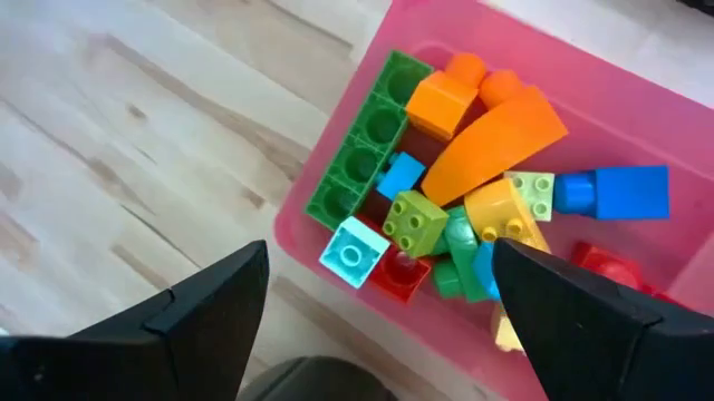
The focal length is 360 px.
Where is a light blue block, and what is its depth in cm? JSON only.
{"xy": [355, 250], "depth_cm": 22.6}
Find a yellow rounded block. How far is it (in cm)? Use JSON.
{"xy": [494, 204], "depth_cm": 22.8}
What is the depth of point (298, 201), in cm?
30.0
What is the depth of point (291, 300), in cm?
30.5
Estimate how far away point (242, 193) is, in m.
0.312
